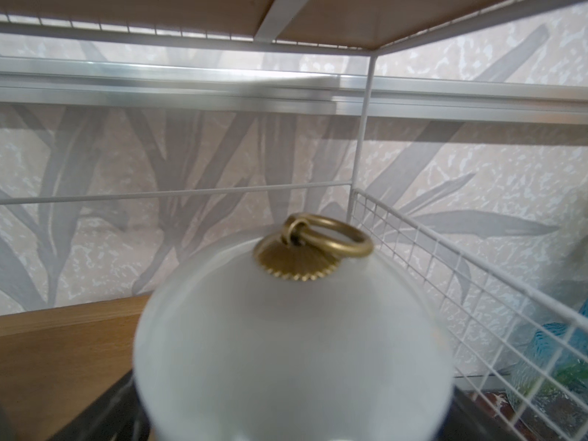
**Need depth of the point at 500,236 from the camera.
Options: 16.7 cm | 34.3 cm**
34.3 cm

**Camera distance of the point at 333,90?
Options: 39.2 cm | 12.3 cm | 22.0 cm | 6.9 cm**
22.0 cm

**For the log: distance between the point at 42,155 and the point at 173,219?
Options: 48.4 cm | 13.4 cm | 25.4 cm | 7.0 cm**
13.4 cm

